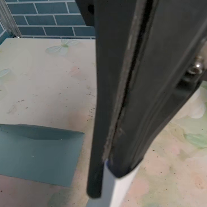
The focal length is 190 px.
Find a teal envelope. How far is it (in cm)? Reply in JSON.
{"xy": [30, 154], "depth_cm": 41.1}
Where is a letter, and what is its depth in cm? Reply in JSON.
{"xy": [114, 195], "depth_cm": 6.9}
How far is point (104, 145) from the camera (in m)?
0.067
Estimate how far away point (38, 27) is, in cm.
74.2
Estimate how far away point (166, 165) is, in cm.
35.4
